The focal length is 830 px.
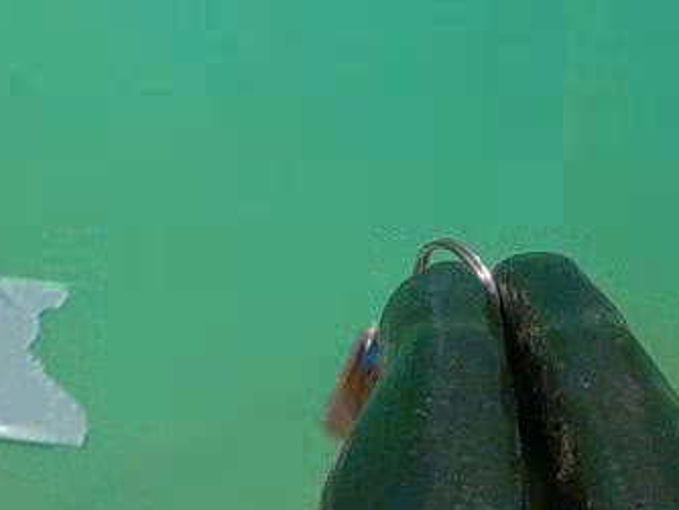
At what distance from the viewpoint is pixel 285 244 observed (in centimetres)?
17.2

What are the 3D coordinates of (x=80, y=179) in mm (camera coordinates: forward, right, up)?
(177, -53, 16)

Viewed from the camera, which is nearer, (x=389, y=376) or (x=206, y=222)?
(x=389, y=376)

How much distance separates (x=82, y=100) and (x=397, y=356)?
4.63 inches

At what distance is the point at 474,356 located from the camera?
71 mm

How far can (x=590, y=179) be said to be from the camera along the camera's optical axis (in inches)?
6.05

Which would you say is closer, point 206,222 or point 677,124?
point 677,124

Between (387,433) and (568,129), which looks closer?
(387,433)

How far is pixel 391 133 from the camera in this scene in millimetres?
159

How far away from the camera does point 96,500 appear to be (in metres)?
0.212

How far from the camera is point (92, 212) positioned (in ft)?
0.588

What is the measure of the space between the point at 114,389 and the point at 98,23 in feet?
0.271

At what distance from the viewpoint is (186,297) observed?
0.599ft

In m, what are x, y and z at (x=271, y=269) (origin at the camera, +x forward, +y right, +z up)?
(0.175, -0.014, -0.003)

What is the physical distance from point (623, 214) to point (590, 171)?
11mm

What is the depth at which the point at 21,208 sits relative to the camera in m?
0.183

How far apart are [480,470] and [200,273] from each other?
0.126 metres

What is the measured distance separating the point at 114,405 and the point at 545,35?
128 mm

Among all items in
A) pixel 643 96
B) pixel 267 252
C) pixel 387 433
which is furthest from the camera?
pixel 267 252

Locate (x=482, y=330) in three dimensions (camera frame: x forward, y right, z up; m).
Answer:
(0.076, 0.013, -0.007)

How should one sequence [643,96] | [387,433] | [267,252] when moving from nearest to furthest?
[387,433] → [643,96] → [267,252]

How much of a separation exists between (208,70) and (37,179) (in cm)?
4.6

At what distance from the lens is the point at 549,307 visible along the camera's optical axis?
0.079 meters
